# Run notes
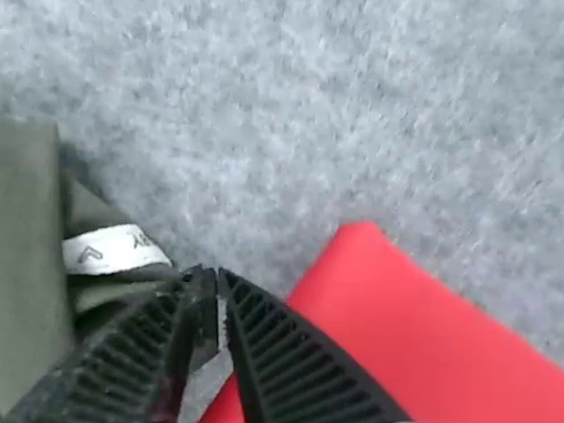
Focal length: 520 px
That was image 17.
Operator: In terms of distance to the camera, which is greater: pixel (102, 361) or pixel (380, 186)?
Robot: pixel (380, 186)
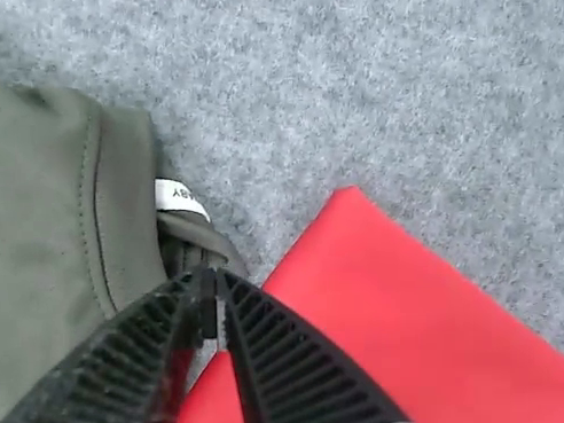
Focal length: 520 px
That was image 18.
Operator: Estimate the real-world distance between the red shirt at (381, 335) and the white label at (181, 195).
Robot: 83 mm
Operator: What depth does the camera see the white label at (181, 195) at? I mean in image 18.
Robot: 173 mm
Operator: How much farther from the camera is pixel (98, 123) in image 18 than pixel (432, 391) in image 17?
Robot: 23 mm
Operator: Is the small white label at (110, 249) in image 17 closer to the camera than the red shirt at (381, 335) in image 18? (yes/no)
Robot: yes
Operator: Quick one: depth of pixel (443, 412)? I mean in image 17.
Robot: 130 mm
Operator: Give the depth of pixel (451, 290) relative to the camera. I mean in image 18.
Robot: 186 mm
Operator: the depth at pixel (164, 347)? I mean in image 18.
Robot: 101 mm
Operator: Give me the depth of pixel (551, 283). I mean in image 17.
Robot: 154 mm
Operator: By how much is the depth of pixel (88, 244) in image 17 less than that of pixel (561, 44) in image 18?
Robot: 97 mm
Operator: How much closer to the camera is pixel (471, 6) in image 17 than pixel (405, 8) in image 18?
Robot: 57 mm
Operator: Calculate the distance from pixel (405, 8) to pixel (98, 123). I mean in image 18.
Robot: 115 mm
